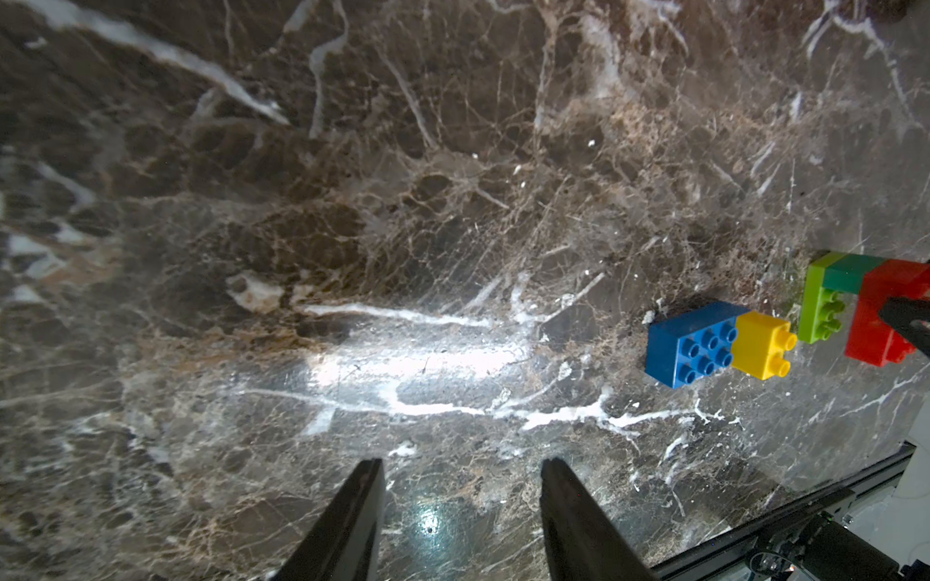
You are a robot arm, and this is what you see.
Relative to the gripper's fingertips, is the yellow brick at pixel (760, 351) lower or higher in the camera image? Higher
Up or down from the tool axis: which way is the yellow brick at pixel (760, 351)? Down
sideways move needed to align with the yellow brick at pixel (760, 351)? Right: 172 mm
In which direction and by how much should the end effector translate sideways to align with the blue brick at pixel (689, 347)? Right: 126 mm
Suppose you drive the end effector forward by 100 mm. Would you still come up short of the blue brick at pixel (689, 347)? No
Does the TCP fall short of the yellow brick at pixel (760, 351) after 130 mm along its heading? No
